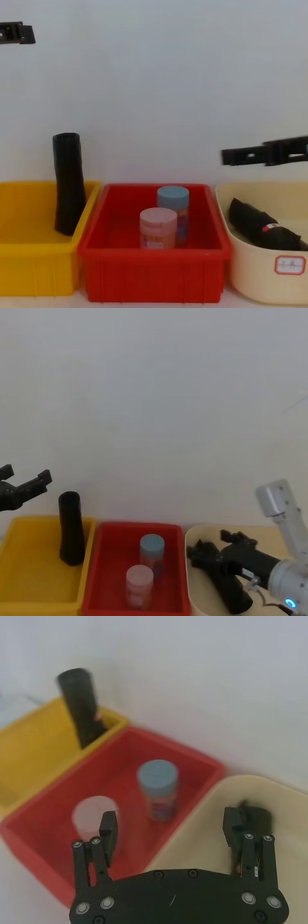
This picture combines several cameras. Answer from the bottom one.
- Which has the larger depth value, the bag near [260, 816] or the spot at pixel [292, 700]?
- The bag near [260, 816]
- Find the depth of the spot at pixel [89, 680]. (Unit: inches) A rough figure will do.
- 14 inches
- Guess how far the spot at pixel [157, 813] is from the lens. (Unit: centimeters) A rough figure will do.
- 34 centimeters
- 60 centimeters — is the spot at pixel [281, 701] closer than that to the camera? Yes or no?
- Yes
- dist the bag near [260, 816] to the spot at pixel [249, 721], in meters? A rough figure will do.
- 0.12 meters
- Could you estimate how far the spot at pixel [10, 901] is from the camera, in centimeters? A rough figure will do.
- 31 centimeters
